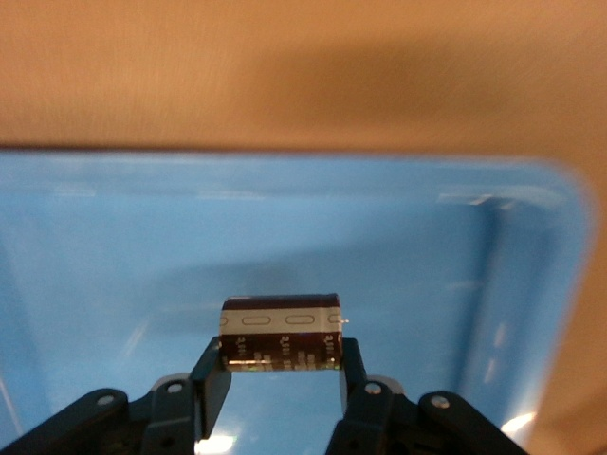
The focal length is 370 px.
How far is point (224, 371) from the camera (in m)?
0.148
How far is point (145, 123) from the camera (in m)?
0.169
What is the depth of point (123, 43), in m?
0.156
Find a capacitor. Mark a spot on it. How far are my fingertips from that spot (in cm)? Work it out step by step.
Where the fingertips would meet: pixel (283, 370), depth ≈ 16.4 cm
Capacitor: pixel (281, 334), depth ≈ 14.0 cm
Ahead = object depth − fingertip depth = 14.0 − 16.4 = -2.4 cm
Right of the fingertips ≈ 0.1 cm
Down from the fingertips ≈ -2.3 cm
Total distance = √(ahead² + right² + down²) = √((-2.4)² + 0.1² + (-2.3)²) = 3.3 cm
